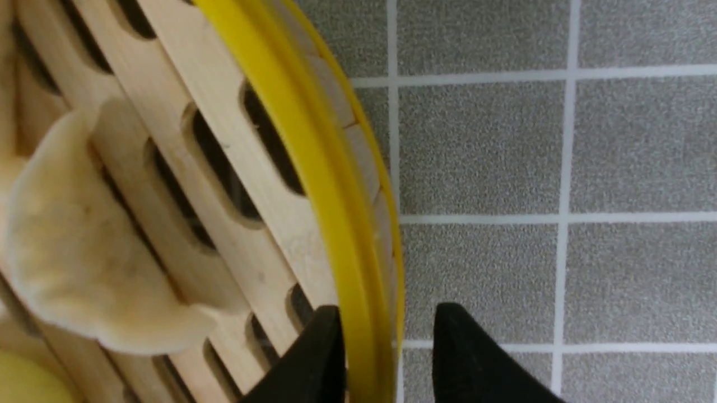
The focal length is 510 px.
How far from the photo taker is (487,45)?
141 mm

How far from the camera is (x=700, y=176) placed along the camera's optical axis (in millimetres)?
145

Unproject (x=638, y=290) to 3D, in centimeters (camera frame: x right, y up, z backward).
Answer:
(8.6, -2.5, -15.5)

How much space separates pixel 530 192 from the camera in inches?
5.90

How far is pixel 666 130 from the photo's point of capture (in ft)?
0.467

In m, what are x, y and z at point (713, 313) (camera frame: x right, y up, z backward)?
(0.109, -0.032, -0.155)

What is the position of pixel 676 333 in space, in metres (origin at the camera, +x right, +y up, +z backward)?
(0.100, -0.039, -0.158)

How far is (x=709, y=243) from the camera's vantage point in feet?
0.491

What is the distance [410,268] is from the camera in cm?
15.9

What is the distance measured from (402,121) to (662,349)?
10.9 centimetres

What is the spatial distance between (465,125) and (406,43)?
2.8 cm

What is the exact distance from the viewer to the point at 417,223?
0.509 feet

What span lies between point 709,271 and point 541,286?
0.161ft

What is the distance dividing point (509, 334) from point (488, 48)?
88 mm

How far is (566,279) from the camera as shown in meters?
0.156

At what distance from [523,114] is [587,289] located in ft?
0.190

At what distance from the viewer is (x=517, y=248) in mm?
154

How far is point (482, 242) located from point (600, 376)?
6.0 cm
